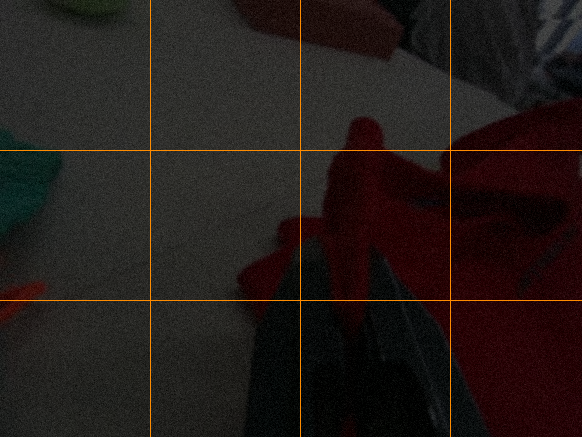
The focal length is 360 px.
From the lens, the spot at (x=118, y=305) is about fifteen centimetres away.
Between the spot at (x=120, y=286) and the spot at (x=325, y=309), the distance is twelve centimetres.
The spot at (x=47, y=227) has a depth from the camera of seventeen centimetres.
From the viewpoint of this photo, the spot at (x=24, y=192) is sixteen centimetres away.
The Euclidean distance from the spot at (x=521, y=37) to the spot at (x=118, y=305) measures ninety-nine centimetres.
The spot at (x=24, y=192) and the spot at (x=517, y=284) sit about twenty-three centimetres from each other.
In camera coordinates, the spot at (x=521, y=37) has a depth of eighty centimetres.
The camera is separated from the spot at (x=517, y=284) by sixteen centimetres.
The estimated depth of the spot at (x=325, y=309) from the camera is six centimetres.
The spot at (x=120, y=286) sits fifteen centimetres from the camera.
